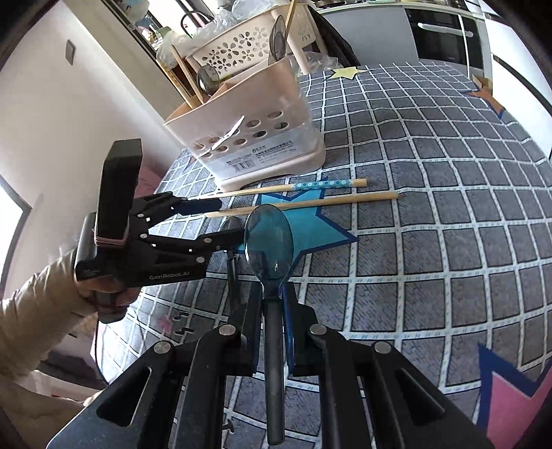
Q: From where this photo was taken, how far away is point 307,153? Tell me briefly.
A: The depth of point 307,153 is 8.7 inches.
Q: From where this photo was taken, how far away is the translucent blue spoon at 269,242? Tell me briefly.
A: The depth of the translucent blue spoon at 269,242 is 5.3 inches.
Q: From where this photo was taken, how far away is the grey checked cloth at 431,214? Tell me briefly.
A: The depth of the grey checked cloth at 431,214 is 5.6 inches.
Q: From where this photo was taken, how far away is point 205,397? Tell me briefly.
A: The depth of point 205,397 is 1.7 inches.
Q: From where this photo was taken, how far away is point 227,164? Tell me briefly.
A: The depth of point 227,164 is 9.6 inches.
